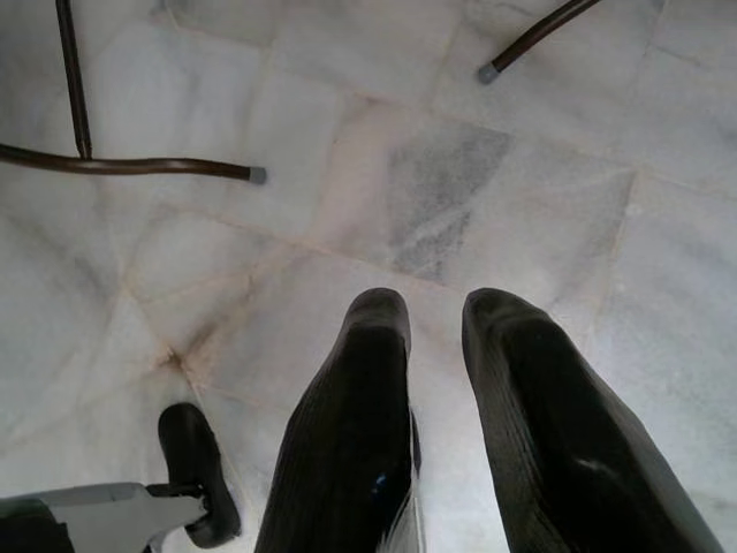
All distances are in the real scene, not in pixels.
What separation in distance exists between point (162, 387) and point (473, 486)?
0.464 metres

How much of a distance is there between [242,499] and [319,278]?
32.7cm

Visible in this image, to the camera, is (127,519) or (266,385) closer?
(127,519)

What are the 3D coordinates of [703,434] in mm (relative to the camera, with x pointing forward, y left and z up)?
(611, -437, -216)

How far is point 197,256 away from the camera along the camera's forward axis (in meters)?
0.714

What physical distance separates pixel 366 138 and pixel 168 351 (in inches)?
17.38

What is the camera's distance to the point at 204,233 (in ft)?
2.362

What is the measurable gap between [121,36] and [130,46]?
3.3 centimetres

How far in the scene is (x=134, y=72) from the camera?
0.813 meters

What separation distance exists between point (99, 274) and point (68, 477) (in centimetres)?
30.1

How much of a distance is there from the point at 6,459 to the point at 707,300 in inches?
40.82

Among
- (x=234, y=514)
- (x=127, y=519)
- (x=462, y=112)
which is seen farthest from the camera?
(x=462, y=112)

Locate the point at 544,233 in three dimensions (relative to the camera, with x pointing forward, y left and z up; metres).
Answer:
(0.669, -0.249, 0.054)

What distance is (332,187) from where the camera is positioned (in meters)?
0.713

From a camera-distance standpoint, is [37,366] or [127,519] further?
[37,366]

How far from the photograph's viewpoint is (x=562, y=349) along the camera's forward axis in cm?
6.9

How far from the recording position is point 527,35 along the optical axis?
65.1 cm

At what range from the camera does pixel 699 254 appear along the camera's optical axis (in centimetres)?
64.8

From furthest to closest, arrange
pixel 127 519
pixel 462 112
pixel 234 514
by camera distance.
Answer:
pixel 462 112 > pixel 234 514 > pixel 127 519

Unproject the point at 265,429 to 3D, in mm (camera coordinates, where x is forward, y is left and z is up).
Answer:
(655, 149, -223)

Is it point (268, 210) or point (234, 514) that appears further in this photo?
point (268, 210)

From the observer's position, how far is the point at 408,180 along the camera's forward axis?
703 mm

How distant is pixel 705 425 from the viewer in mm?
612
